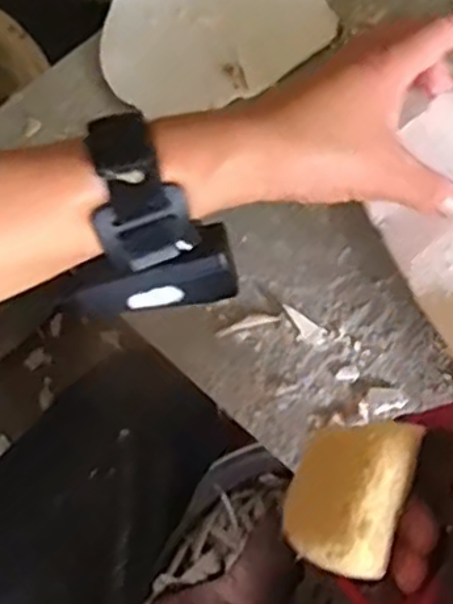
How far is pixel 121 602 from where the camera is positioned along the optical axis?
505mm

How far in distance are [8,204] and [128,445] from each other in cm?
26.1

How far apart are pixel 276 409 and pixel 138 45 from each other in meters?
0.260

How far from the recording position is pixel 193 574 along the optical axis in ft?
2.276

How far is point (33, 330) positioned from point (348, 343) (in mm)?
688

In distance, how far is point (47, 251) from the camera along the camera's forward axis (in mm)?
313

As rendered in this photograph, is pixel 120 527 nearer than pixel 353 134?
No

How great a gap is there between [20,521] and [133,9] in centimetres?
32.8

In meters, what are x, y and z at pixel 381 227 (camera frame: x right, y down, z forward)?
(0.076, -0.036, 0.381)

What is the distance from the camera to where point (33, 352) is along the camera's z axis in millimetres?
1071

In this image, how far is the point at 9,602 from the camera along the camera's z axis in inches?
18.07

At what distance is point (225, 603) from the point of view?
672 millimetres

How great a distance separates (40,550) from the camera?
47.5 cm

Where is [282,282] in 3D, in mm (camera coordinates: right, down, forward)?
(35, -12, 478)

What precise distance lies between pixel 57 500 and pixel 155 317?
0.414ft

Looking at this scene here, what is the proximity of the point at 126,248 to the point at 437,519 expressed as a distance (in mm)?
163

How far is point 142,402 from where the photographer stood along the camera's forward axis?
53.6 centimetres

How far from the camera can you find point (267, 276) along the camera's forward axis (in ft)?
1.572

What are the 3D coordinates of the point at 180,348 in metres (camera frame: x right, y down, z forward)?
(-0.024, 0.026, 0.464)
